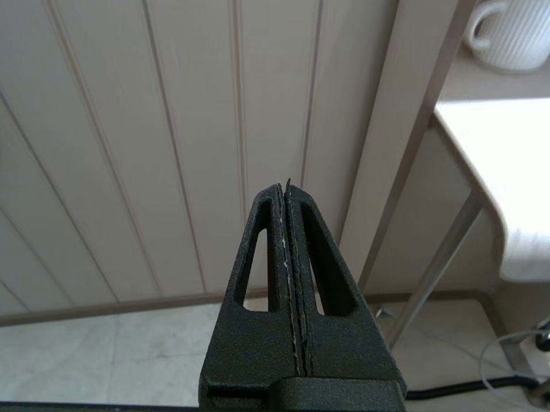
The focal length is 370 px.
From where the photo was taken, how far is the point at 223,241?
2.848 feet

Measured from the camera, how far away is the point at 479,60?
527mm

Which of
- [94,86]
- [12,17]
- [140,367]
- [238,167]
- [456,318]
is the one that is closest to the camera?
[12,17]

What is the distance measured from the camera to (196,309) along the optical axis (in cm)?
102.5

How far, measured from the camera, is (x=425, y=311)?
1075mm

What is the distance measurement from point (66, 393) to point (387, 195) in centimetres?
88.4

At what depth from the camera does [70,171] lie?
0.658m

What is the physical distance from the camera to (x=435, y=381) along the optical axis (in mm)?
956

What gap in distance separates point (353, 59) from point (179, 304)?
76.7 cm

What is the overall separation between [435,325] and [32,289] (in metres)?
1.058

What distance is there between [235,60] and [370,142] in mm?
269

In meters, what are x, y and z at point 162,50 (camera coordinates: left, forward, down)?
(0.164, 0.533, -0.226)

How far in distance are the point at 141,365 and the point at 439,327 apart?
0.794 metres

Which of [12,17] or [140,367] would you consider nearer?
[12,17]

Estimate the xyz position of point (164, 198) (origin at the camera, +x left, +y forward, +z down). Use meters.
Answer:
(0.224, 0.742, -0.016)

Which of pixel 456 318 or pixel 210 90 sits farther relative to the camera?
pixel 456 318

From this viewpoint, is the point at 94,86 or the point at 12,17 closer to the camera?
the point at 12,17

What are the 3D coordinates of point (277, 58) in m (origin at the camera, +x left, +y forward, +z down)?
(-0.001, 0.573, -0.224)

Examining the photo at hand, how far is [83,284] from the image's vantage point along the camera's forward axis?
0.909m

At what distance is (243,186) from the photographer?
752mm

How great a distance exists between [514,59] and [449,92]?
4.09 inches

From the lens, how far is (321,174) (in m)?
0.761

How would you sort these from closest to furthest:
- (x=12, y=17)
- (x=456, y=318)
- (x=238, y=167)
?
(x=12, y=17)
(x=238, y=167)
(x=456, y=318)
